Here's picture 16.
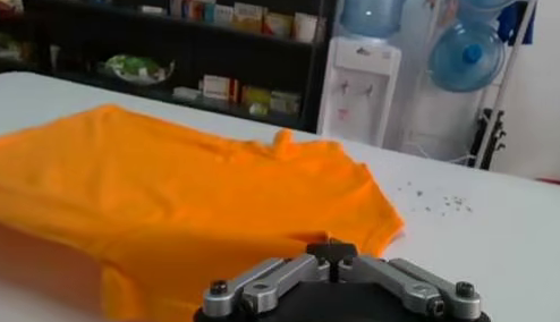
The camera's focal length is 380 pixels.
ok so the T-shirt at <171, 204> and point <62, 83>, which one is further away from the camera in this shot That's point <62, 83>.
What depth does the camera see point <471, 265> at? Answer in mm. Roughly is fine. Close to 389 mm.
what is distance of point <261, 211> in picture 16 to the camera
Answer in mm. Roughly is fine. It's roughly 450 mm from the lens.
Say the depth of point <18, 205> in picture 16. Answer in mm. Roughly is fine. Somewhere near 405 mm.
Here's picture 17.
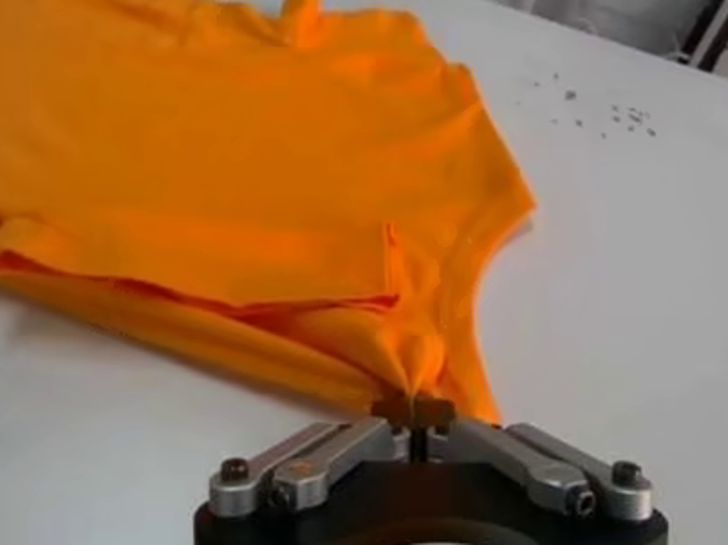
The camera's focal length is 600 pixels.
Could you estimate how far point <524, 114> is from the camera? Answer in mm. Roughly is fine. It's about 446 mm away.
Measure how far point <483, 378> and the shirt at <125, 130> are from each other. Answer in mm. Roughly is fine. About 243 mm.
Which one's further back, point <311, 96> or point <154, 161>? Point <311, 96>, it's more distant.
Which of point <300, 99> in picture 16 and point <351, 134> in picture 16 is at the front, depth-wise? The nearer one is point <351, 134> in picture 16.
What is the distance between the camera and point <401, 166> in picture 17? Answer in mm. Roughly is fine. Maybe 361 mm.
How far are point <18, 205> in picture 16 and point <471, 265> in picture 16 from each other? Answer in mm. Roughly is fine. I get 478 mm.
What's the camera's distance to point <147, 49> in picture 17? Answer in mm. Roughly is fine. It's 411 mm away.
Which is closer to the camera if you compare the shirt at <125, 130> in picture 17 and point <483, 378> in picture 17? Point <483, 378> in picture 17, it seems.
